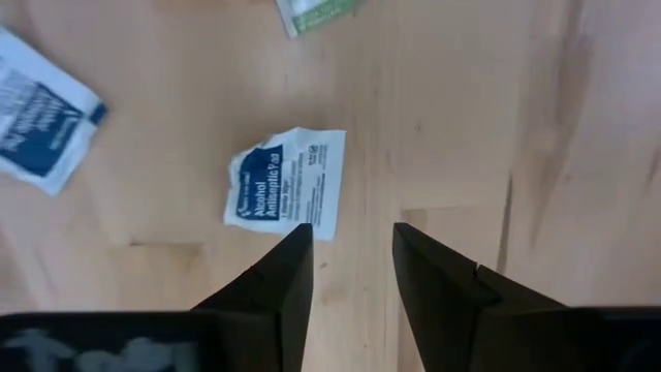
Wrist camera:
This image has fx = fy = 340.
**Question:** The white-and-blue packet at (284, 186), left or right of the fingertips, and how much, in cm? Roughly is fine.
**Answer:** I'd say 3 centimeters to the left.

